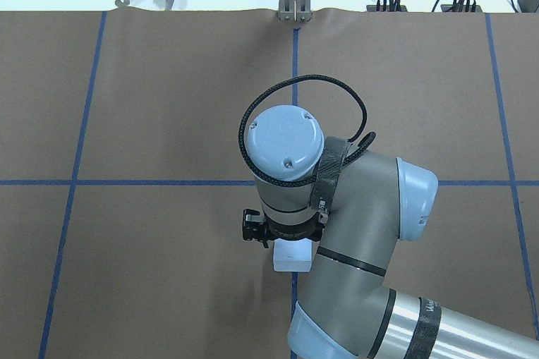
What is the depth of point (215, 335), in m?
0.798
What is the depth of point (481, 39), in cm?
102.4
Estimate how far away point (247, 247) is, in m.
0.852
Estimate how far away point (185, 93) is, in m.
0.970
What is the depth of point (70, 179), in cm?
89.5
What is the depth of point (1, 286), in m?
0.823
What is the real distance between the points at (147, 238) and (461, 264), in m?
0.545
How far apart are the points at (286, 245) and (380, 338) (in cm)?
34.3
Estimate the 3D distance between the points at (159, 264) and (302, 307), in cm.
42.9
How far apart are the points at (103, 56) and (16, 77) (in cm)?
17.3
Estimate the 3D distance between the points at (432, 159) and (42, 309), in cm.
73.1
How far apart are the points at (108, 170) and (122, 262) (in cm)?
18.2
